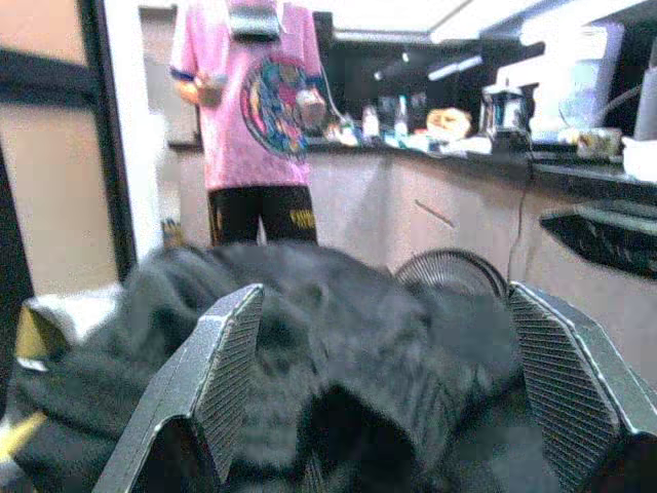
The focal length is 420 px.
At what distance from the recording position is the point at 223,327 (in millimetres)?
85

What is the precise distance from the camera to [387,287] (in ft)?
0.788

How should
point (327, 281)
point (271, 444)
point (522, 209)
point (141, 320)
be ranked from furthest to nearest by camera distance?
point (522, 209), point (327, 281), point (141, 320), point (271, 444)

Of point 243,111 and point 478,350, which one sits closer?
point 478,350

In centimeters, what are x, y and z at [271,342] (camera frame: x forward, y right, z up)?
(17.7, -2.6, -4.0)

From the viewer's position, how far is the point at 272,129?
1.142m

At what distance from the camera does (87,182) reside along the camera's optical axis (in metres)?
0.844

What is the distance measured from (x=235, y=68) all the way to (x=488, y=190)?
72.2 cm

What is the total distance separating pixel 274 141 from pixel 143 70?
352 millimetres

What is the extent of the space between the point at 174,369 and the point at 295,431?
73 millimetres

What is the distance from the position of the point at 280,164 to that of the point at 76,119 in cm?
48.8

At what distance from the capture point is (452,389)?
0.150 metres

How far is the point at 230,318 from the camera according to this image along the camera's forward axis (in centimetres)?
8.8

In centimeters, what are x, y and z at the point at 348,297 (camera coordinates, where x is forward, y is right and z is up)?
(21.3, 0.8, -2.6)

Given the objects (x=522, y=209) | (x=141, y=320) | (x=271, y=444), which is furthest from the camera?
(x=522, y=209)

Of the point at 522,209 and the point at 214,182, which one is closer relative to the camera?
the point at 522,209

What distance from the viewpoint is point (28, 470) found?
0.150 m

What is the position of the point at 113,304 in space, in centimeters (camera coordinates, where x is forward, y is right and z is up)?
(25.7, -13.4, -3.6)

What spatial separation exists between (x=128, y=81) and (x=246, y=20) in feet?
1.138

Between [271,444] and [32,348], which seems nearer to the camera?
[271,444]

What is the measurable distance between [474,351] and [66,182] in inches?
33.17

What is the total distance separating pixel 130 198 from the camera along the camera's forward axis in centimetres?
93.5

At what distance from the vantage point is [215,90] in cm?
110.0
